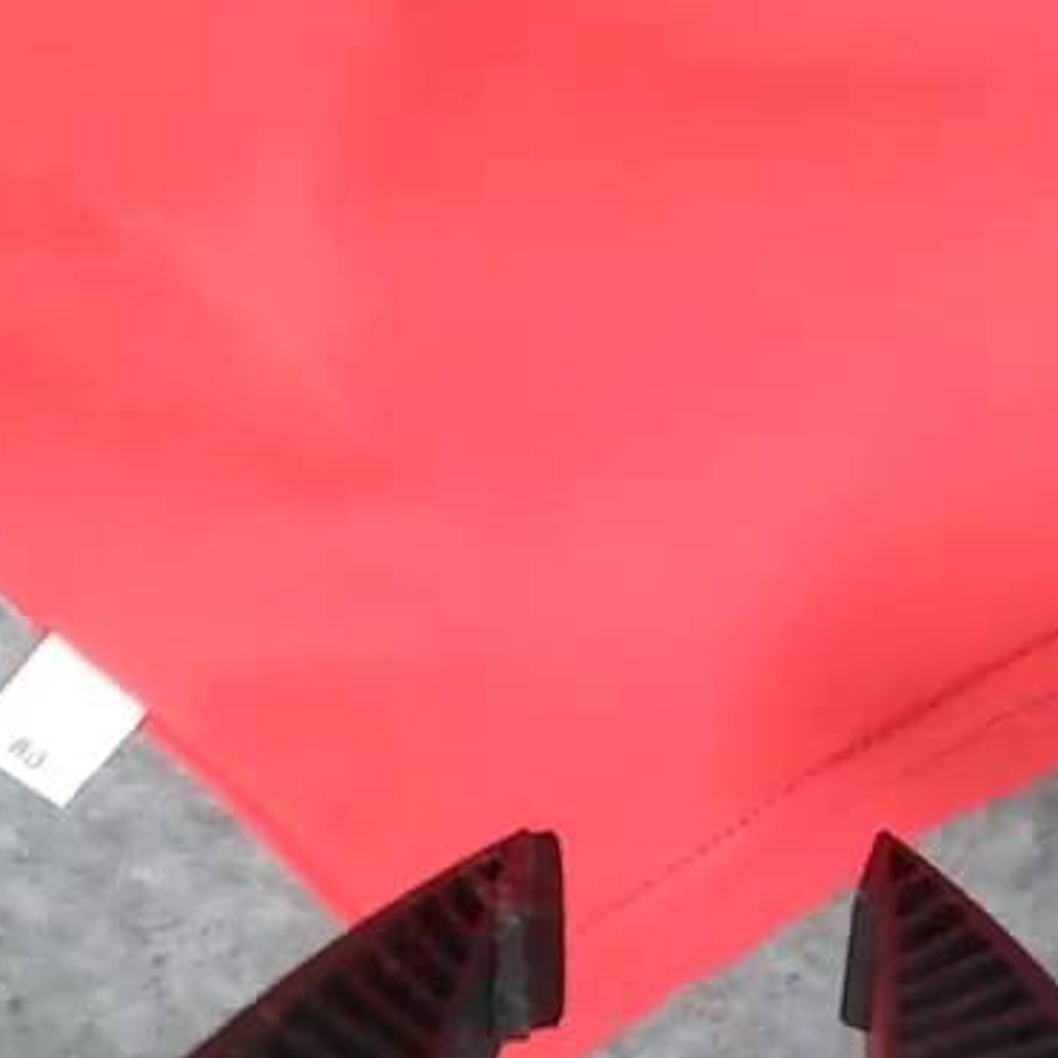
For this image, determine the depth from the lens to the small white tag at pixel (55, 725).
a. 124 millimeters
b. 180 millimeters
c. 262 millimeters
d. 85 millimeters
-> b
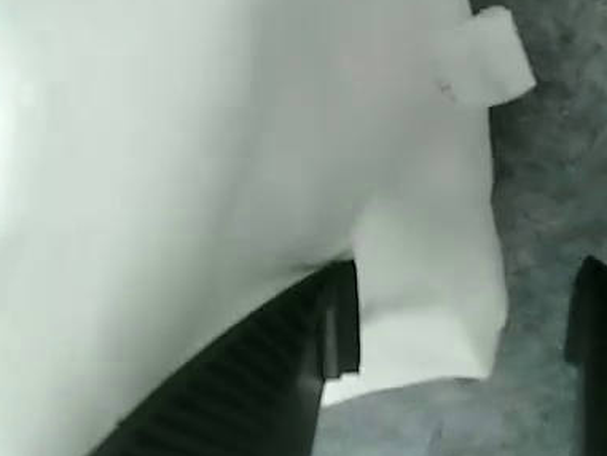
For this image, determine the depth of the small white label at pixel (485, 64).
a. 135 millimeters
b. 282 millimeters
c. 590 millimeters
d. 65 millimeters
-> a
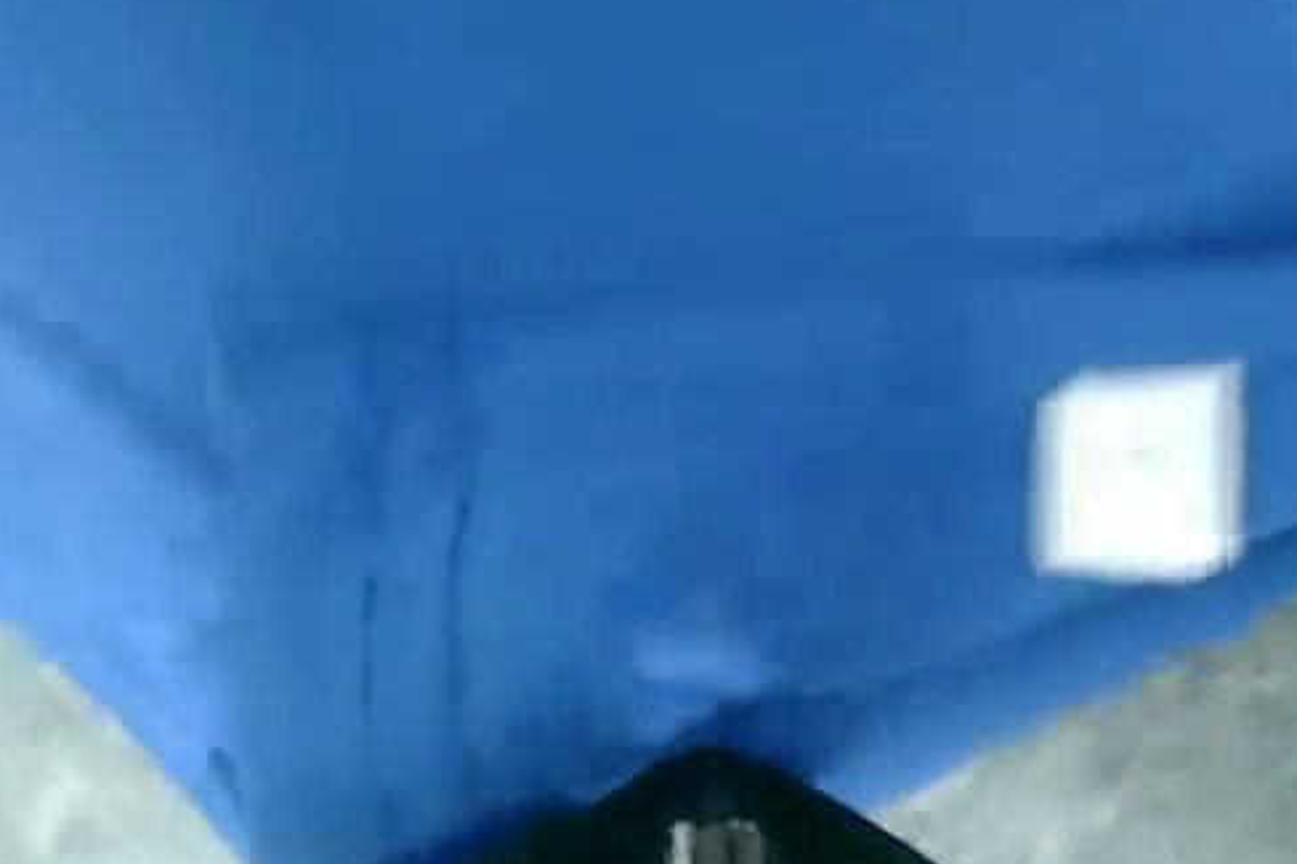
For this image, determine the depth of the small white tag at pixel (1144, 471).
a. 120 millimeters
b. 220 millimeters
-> a
